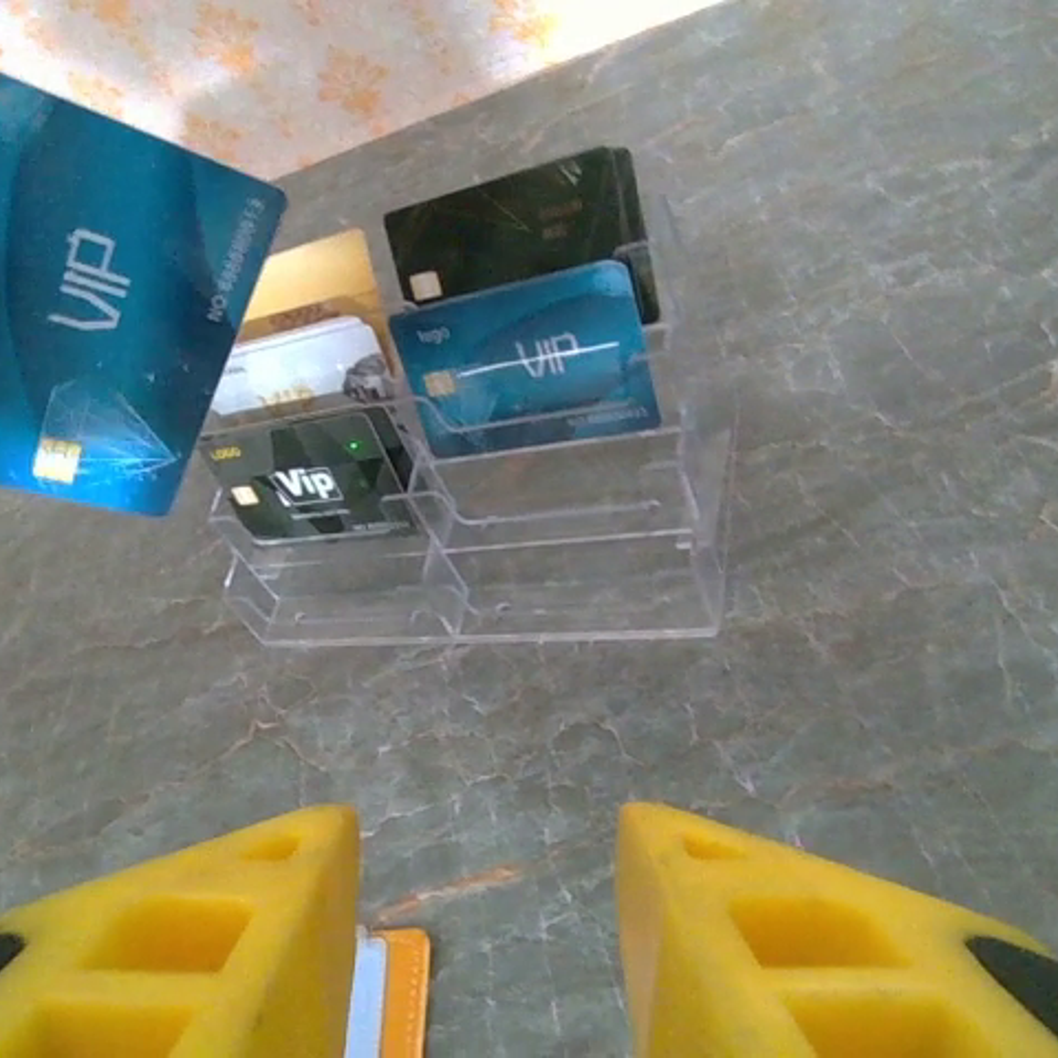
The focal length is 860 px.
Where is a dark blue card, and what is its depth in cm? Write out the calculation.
Location: (93, 298)
Endpoints: (7, 485), (139, 131)
Size in pixels = sqrt((139 - 7)**2 + (485 - 131)**2) = 378 px
Actual size ~ 7.6 cm
Distance from the camera = focal length * actual size / size in pixels = 860 * 7.6 / 378 = 17.3 cm
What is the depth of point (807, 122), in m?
0.413
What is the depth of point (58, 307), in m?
0.165
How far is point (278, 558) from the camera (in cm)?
36.7
